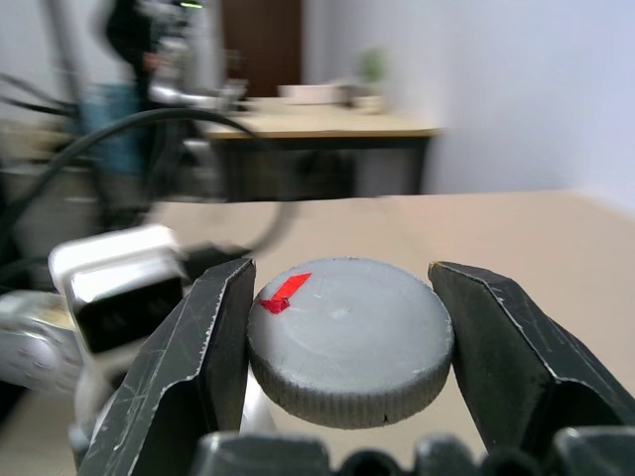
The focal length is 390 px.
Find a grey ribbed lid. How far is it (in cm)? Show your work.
Position in the image: (349, 336)
Opposite edges: (248, 343), (452, 343)
Size in pixels = 452 - 248 = 204 px
Actual size ≈ 4.2 cm
Distance = focal length * actual size / size in pixels = 390 * 4.2 / 204 = 8.0 cm
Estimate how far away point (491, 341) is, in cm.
7.2
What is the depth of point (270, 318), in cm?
8.7
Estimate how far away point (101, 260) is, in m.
0.150
